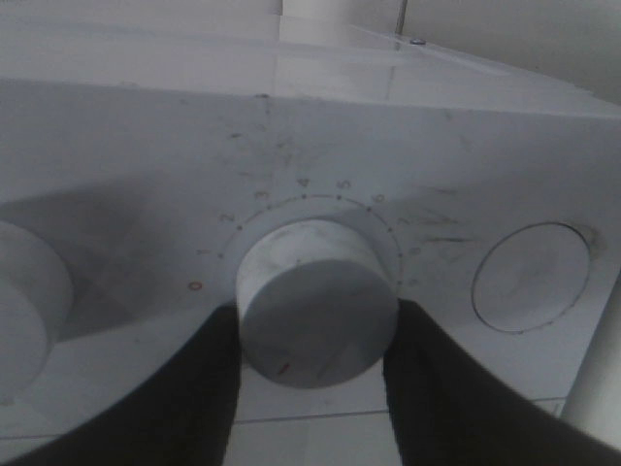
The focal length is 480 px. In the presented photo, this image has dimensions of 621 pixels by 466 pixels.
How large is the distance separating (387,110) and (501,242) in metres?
0.048

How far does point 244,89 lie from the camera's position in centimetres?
10.2

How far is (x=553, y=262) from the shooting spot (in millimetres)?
132

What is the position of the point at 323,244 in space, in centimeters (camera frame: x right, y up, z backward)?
(0.3, -0.6, -10.4)

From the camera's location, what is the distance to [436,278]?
0.127 meters

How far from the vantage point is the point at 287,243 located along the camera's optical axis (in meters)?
0.107

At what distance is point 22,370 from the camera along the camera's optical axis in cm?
10.0

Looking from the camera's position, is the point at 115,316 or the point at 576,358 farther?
the point at 576,358

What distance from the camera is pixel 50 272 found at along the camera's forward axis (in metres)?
0.100

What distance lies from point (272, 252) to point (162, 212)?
2.6cm

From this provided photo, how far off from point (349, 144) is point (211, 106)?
3.1 centimetres

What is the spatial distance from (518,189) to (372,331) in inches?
2.00

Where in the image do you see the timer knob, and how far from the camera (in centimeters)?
[315,286], 10.1 centimeters

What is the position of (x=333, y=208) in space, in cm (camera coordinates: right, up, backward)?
(0.5, 0.2, -11.3)

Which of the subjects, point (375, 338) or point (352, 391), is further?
point (352, 391)

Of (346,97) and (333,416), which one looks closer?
(346,97)

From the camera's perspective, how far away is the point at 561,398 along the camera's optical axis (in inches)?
6.19

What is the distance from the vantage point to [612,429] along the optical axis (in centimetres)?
16.0
